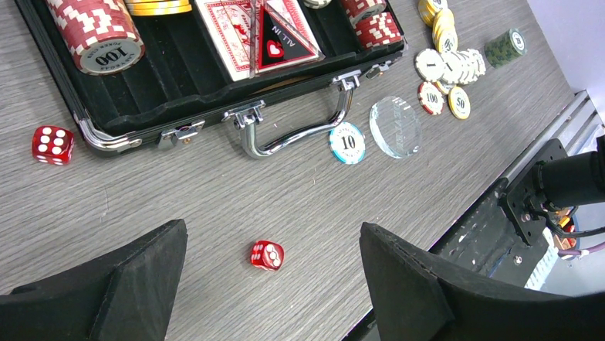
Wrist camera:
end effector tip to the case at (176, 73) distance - 15 centimeters
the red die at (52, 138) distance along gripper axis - 6 centimeters
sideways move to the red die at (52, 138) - Left: 12 centimeters
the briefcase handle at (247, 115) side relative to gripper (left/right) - Left
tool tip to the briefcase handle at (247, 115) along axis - 10 centimeters
